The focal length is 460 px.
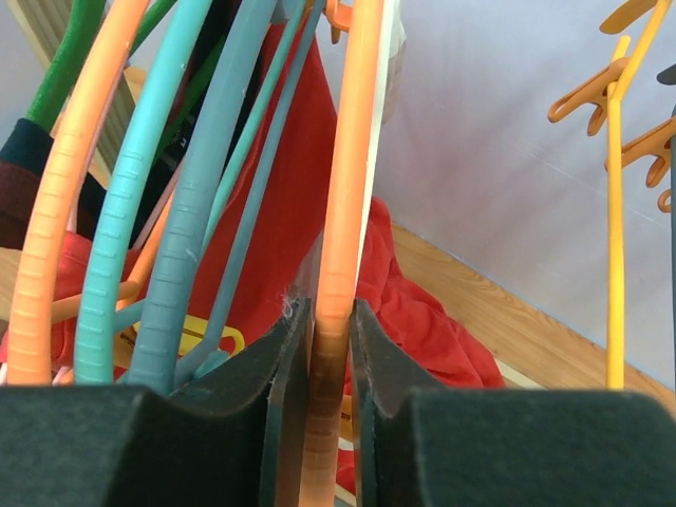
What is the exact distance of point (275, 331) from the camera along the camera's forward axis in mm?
114

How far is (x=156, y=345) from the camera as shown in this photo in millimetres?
117

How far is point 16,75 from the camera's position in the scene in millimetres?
678

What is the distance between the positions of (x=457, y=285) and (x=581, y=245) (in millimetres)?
184

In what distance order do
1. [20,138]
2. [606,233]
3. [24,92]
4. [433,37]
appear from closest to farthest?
1. [20,138]
2. [433,37]
3. [606,233]
4. [24,92]

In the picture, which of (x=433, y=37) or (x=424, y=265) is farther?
(x=424, y=265)

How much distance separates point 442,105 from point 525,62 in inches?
4.14

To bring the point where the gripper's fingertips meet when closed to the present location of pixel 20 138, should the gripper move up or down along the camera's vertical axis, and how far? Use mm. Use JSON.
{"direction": "up", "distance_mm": 68}

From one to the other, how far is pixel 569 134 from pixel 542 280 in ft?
0.774

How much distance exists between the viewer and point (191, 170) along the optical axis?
121mm

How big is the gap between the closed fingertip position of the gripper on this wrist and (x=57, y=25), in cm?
27.3

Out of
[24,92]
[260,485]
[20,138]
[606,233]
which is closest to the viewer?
[260,485]

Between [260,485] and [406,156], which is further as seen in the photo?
[406,156]

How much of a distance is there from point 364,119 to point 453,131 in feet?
1.368

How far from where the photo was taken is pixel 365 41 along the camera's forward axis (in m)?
0.133

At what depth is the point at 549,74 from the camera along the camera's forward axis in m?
0.409

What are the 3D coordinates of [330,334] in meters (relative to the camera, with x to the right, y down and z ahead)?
(-0.002, 0.022, 0.127)

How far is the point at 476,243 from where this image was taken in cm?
63.2

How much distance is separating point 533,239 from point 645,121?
0.644 feet

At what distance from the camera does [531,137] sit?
1.524 feet

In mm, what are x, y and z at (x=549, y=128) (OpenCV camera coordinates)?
(212, -125, 446)

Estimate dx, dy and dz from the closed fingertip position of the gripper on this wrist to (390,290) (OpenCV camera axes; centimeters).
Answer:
(6.8, 2.9, 42.5)

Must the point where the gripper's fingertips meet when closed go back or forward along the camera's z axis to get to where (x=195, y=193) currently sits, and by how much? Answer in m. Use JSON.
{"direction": "back", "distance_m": 0.029}

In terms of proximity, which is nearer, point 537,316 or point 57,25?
point 57,25

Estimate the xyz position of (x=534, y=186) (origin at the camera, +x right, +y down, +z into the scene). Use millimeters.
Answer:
(222, -76, 505)

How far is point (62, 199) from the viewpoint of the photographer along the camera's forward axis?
0.139 m

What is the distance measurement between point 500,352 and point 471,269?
0.128 m
